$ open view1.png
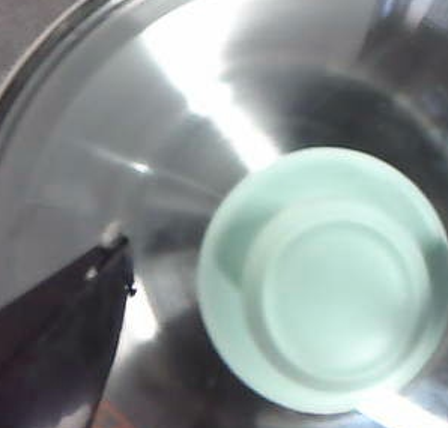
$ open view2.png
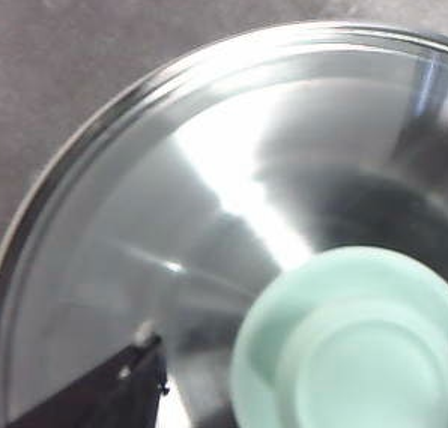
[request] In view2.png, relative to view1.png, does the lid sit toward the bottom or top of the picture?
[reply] Bottom
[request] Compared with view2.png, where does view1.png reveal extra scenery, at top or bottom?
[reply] Bottom
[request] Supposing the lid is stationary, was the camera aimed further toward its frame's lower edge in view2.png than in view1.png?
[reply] No
